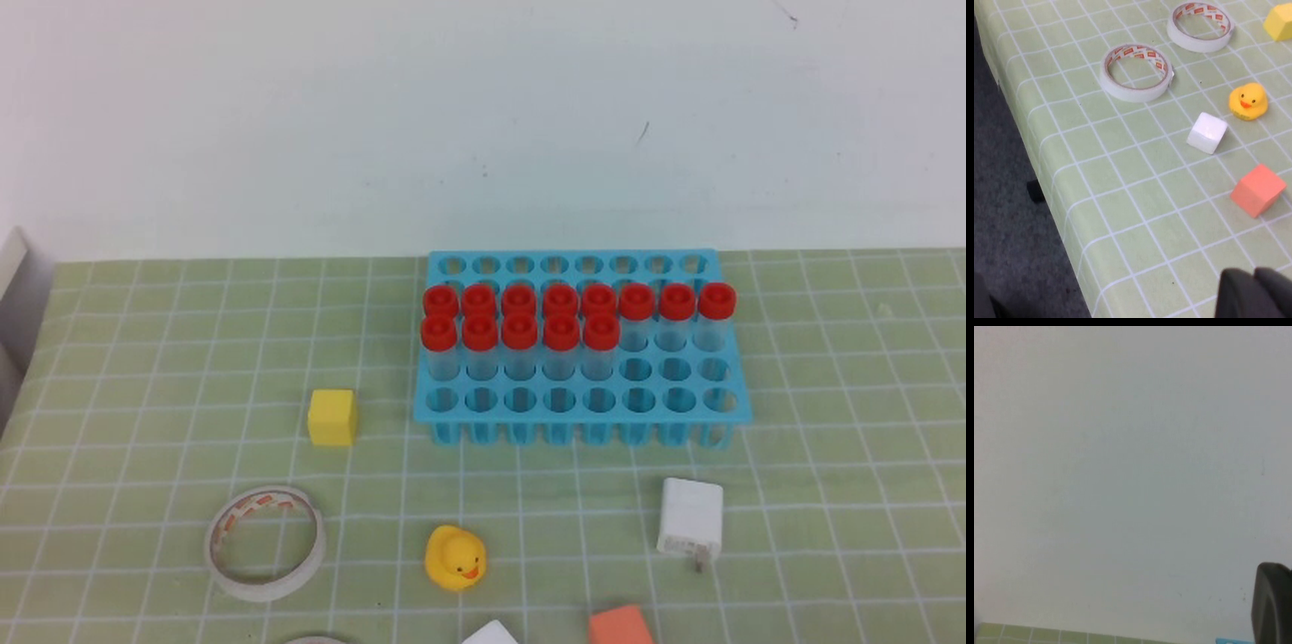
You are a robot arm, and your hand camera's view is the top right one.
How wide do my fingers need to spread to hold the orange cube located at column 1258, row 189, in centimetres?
5.0

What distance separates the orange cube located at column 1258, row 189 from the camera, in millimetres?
458

